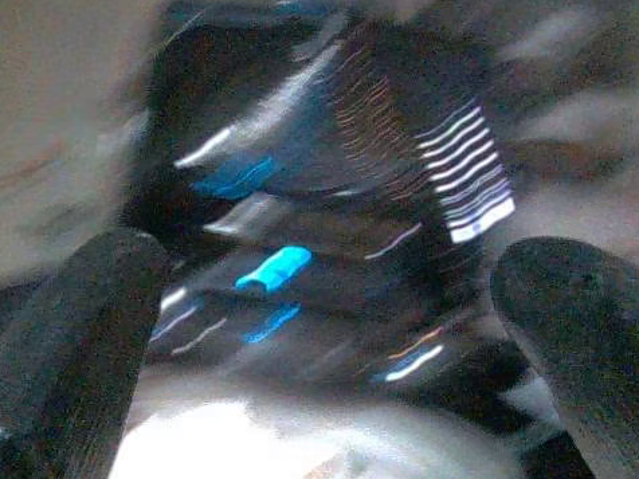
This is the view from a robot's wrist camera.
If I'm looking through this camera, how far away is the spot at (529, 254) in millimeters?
93 millimeters.

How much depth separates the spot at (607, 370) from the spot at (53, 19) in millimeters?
703 millimeters.

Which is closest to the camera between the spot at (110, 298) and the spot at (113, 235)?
The spot at (110, 298).

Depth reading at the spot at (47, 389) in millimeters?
60 millimeters.

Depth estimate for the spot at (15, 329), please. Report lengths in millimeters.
68 millimeters.

